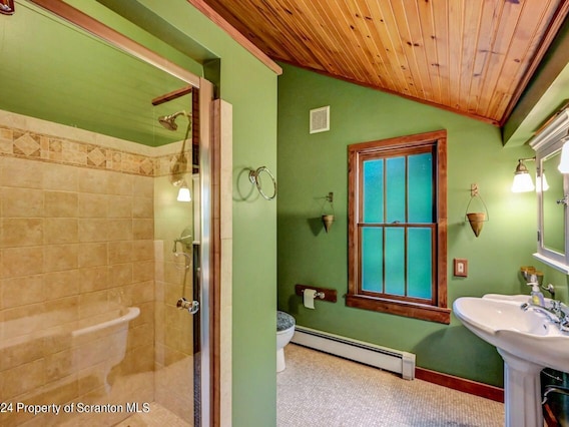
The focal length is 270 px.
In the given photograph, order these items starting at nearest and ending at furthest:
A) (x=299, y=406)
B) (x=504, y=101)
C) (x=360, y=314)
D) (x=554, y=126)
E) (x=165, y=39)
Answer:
1. (x=165, y=39)
2. (x=554, y=126)
3. (x=504, y=101)
4. (x=299, y=406)
5. (x=360, y=314)

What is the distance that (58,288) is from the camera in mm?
1583

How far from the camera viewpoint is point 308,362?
8.45 feet

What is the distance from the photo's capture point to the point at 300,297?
2993 millimetres

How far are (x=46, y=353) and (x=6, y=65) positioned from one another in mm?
1462

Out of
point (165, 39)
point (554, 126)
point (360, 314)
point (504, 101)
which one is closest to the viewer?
point (165, 39)

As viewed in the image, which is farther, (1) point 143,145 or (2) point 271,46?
(2) point 271,46

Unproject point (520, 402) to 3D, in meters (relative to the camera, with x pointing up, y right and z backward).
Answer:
(-1.01, 1.26, -1.38)

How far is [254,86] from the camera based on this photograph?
4.63 feet

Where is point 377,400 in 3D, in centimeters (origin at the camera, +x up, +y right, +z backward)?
(-141, 70, -201)

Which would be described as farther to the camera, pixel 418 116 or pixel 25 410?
pixel 418 116

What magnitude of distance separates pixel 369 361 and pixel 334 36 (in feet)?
8.54

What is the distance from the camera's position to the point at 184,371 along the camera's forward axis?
142 centimetres

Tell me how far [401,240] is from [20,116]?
2703 millimetres

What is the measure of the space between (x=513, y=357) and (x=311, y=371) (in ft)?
5.15

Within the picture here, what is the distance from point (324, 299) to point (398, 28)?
7.68 feet

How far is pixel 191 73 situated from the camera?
3.87 feet

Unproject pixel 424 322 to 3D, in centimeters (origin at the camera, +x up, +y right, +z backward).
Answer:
(-92, 119, -225)

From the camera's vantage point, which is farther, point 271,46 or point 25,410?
point 271,46

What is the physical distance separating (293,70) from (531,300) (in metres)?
2.96

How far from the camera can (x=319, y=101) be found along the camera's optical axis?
9.35 feet

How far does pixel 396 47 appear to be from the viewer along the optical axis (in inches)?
56.8

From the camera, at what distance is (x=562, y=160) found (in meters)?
1.09
